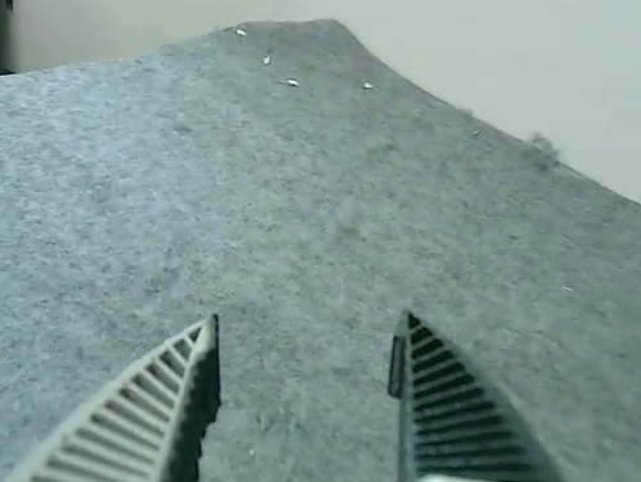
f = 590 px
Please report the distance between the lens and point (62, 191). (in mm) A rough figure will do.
283 mm
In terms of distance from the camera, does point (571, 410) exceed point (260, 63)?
No
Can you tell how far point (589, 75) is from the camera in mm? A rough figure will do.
427 mm
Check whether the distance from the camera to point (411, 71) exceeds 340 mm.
Yes
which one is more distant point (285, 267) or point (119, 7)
Point (119, 7)
